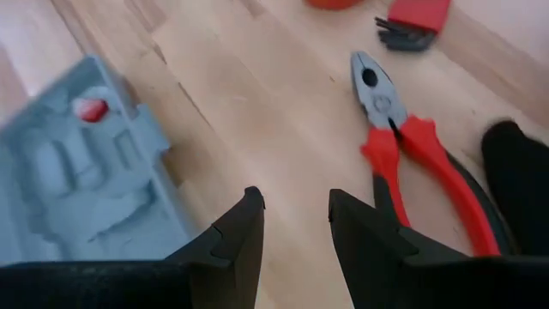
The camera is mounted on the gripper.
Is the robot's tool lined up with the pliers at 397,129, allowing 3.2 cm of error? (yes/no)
no
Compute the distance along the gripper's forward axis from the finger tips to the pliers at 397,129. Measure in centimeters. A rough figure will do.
About 6 cm, forward only.
